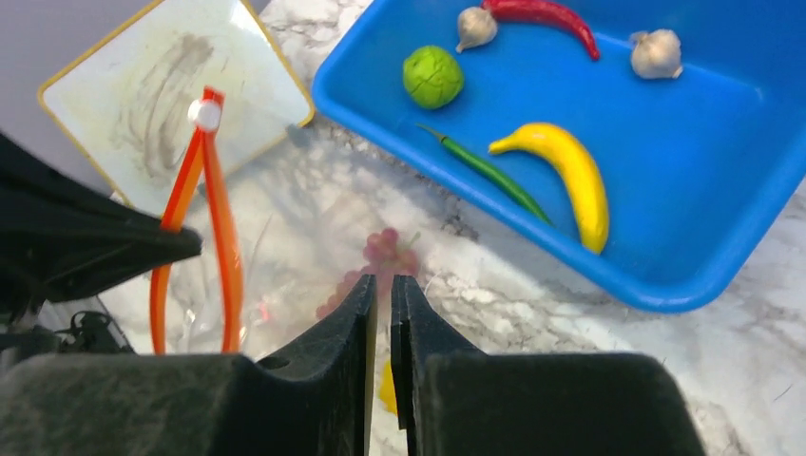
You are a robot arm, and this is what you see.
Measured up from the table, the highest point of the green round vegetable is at 7.2 cm.
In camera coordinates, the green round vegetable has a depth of 45.1 cm.
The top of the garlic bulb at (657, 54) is 4.4 cm above the table.
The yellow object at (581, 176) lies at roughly 38.7 cm from the camera.
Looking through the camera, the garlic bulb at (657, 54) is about 40.1 cm away.
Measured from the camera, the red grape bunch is 46.8 cm away.
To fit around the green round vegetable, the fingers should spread 6.9 cm.
